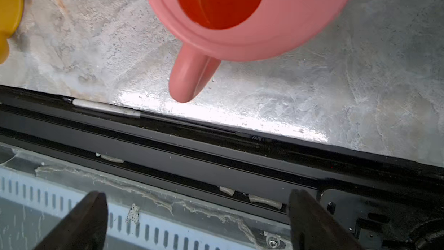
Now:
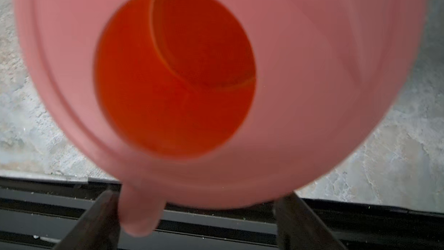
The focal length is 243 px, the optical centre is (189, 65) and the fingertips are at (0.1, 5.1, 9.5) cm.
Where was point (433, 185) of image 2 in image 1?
[441, 142]
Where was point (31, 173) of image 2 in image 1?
[98, 104]
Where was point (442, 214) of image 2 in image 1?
out of view
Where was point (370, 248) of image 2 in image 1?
[376, 192]
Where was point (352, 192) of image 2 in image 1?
[363, 142]
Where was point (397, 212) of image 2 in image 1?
[405, 164]
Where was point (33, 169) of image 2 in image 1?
[101, 100]
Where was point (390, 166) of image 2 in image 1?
[401, 121]
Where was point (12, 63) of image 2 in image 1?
[93, 15]
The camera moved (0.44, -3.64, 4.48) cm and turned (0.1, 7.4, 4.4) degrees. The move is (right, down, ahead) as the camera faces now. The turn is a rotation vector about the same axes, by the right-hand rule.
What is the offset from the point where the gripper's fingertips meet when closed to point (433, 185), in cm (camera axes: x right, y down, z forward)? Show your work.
Match in image 1: (441, 142)
Lens distortion: small
Corrected for the turn = (441, 142) rotated by (-0.1, -7.4, -4.4) degrees = (388, 118)
Shift in y = 118 - 185 = -67 px
Pixels from centre = 118 - 65 = 53 px
Depth = (focal length × move down - pixels from centre × move ahead) / shift = (243 × (-3.64) - 53 × 4.48) / (-67) = (-884.52 - 237.44) / (-67) = -1121.96 / (-67) = 16.7 cm
Right of the camera ≈ 16.8 cm
Down from the camera ≈ 7.8 cm
Offset = (right, down, depth) - fingertips = (16.8, 7.8, 16.7) - (0.1, 5.1, 9.5) = (16.7, 2.7, 7.2) cm
Between the fingers? no
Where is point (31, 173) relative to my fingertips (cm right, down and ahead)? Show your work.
Match in image 1: (98, 104)
Lens distortion: small
Corrected for the turn = (98, 104) rotated by (-0.1, -7.4, -4.4) degrees = (64, 115)
Shift in y = 115 - 173 = -58 px
Pixels from centre = 115 - 65 = 50 px
Depth = (focal length × move down - pixels from centre × move ahead) / shift = (243 × (-3.64) - 50 × 4.48) / (-58) = (-884.52 - 224) / (-58) = -1108.52 / (-58) = 19.1 cm
Right of the camera ≈ -12.5 cm
Down from the camera ≈ 8.0 cm
Offset = (right, down, depth) - fingertips = (-12.5, 8.0, 19.1) - (0.1, 5.1, 9.5) = (-12.6, 2.9, 9.6) cm
Between the fingers? no
